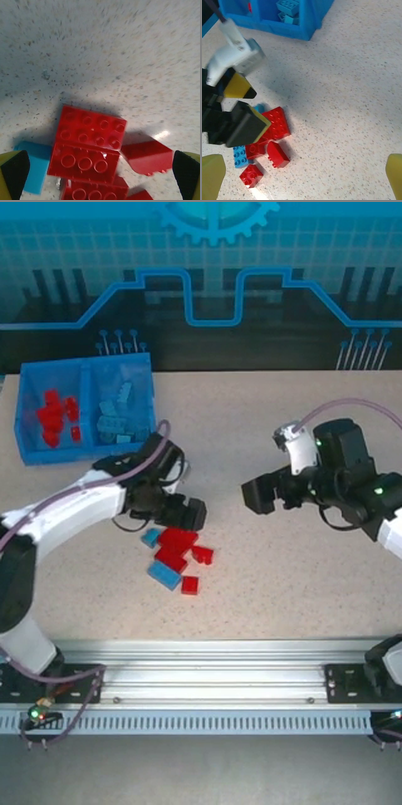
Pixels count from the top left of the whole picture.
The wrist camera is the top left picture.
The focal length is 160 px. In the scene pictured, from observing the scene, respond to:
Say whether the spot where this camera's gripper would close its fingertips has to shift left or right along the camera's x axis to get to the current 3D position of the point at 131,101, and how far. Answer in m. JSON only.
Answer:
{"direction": "right", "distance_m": 0.033}

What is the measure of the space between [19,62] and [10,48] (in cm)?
1.5

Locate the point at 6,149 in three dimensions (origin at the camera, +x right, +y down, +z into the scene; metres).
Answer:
(-0.091, 0.048, 0.155)

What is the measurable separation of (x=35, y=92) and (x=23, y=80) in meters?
0.015

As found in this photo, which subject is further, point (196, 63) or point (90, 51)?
point (196, 63)

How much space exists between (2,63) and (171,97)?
0.589 feet

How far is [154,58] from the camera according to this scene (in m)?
0.178

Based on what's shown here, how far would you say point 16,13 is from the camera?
0.472 feet

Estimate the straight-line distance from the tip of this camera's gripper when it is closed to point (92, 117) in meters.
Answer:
0.060

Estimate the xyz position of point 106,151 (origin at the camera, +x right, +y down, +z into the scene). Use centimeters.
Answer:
(0.7, 4.9, 15.5)

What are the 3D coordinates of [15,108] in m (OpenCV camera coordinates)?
(-0.081, 0.008, 0.153)

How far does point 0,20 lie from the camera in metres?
0.142

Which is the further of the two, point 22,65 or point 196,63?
point 196,63

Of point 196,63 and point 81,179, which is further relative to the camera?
point 196,63

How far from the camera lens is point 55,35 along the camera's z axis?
0.503 feet

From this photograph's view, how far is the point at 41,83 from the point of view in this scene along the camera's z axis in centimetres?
15.5

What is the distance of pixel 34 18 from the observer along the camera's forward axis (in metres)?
0.148

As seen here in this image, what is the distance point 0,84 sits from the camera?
14.8 cm

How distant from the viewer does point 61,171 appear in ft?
0.480

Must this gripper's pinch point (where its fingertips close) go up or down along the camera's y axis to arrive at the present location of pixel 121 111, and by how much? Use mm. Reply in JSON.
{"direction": "up", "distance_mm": 21}

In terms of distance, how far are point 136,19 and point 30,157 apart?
0.547 ft

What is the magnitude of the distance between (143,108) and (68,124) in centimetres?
8.7

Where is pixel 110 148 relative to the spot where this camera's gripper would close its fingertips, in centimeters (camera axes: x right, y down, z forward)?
(0.9, 1.3, 6.5)

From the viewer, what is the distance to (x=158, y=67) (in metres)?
0.180

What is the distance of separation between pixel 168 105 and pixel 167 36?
7.7 centimetres
